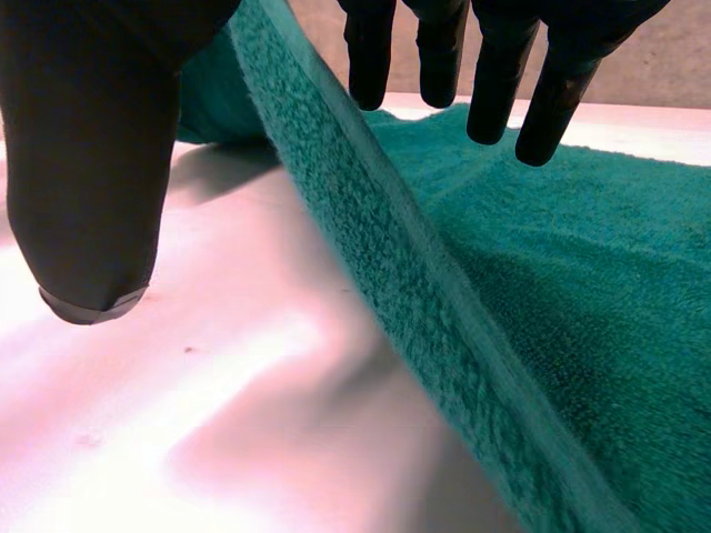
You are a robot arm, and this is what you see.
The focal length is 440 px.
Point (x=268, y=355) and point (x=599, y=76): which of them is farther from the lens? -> Point (x=599, y=76)
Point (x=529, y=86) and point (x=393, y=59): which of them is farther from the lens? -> Point (x=393, y=59)
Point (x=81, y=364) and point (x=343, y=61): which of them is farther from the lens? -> Point (x=343, y=61)
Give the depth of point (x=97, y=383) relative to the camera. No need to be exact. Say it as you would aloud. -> Twenty-three centimetres
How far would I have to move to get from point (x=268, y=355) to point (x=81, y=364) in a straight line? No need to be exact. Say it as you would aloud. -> Eleven centimetres
